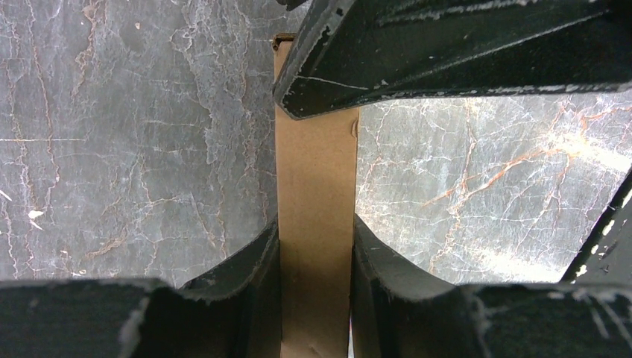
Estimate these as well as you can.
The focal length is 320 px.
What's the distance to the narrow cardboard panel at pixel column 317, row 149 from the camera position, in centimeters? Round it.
10 centimeters

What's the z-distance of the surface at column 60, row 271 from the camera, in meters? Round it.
0.19 meters

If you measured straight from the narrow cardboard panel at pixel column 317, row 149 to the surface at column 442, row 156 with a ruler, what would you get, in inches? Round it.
5 inches

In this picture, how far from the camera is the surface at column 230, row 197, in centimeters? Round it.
19 centimeters

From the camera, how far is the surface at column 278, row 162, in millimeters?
100 millimeters

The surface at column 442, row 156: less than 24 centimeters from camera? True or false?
True

